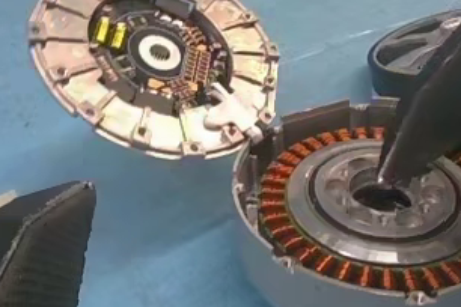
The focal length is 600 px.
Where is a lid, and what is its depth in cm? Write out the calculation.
Position in the image: (148, 50)
Opposite edges: (40, 0), (273, 113)
Apparent size = √((273 - 40)² + (113 - 0)²) = 259 px
Real size ≈ 9.2 cm
Depth = focal length × real size / apparent size = 600 × 9.2 / 259 = 21.3 cm
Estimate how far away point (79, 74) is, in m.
0.201
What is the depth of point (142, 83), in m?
0.211
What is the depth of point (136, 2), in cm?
23.0
